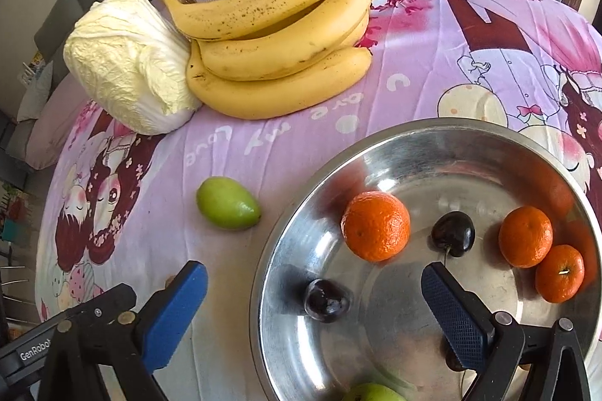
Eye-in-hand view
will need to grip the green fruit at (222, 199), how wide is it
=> 0.036 metres.
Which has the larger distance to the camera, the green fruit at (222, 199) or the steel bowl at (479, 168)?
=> The green fruit.
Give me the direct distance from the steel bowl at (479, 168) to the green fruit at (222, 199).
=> 0.180 metres.
